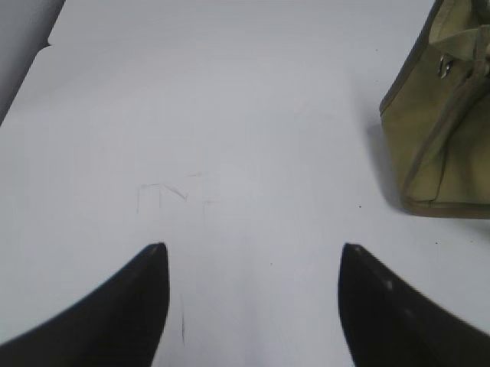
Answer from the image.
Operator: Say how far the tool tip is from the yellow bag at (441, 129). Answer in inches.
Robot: approximately 11.4 inches
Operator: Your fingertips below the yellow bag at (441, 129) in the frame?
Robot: yes
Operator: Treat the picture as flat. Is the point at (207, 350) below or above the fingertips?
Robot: below
